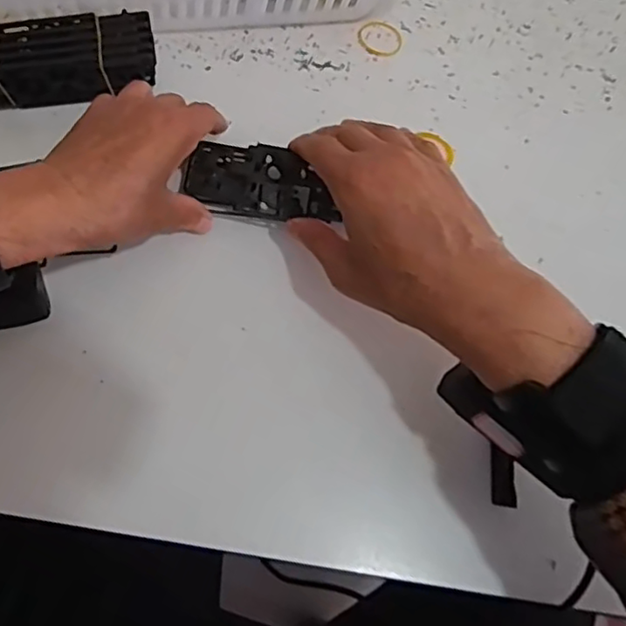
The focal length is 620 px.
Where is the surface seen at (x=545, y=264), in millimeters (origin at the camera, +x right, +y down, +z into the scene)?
(136, -37, 416)

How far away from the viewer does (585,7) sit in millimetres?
477

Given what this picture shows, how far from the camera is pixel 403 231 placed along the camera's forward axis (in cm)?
30.2

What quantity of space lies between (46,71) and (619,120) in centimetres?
38.7

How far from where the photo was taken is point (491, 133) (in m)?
0.44

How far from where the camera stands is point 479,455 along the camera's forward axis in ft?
1.29

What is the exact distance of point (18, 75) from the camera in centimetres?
35.2

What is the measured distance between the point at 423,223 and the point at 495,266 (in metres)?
0.04

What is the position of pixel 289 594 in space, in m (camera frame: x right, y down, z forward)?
(-0.031, 0.229, 0.601)

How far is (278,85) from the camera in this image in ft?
1.39

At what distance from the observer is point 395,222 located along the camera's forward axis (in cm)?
30.3

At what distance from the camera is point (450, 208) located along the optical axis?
30.9cm

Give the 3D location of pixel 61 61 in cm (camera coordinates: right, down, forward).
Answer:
(-16.1, -16.1, 35.4)

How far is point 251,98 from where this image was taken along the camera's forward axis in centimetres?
41.7

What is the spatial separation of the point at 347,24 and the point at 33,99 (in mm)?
234
